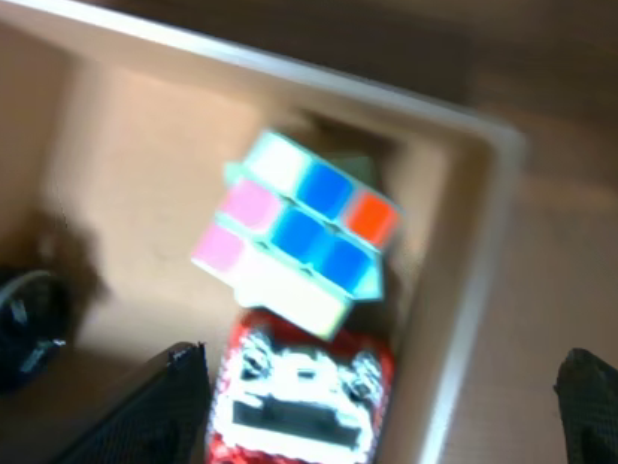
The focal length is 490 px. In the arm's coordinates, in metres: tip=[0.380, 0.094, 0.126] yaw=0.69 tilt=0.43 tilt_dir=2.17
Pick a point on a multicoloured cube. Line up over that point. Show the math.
Multicoloured cube: pixel (297, 237)
Where the gripper would land: (369, 300)
Offset right in the image: about -0.026 m
Offset up in the image: about 0.024 m
Image right, in the arm's axes = (cos(yaw), sin(yaw)) = (cos(0.69), sin(0.69)) = (0.771, 0.637)
Image up, in the arm's axes = (-sin(yaw), cos(yaw)) = (-0.637, 0.771)
Move = offset right * image right + offset up * image up = -0.026 * (0.771, 0.637) + 0.024 * (-0.637, 0.771) = (-0.035, 0.002) m
Target = tip + move = (0.380, 0.094) + (-0.035, 0.002) = (0.345, 0.096) m
Distance to move = sqrt((-0.035)^2 + 0.002^2) = 0.035 m
Lined up to begin with (within 0.02 m)? 0.035 >= 0.02, so no
